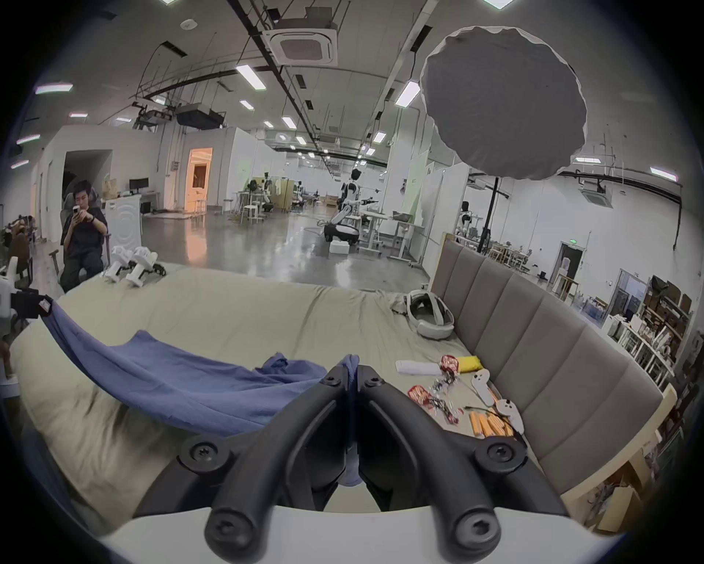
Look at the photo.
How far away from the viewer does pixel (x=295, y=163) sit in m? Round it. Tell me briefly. 6.4 metres or so.
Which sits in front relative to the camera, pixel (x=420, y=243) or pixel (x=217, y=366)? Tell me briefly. Going with pixel (x=217, y=366).
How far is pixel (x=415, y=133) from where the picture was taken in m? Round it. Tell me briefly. 4.8 metres from the camera.
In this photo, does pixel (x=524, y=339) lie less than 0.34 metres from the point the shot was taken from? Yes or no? no
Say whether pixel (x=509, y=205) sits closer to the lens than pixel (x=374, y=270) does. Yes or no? no
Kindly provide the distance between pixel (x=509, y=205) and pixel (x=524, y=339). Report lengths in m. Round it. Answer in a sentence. I get 9.1 metres.
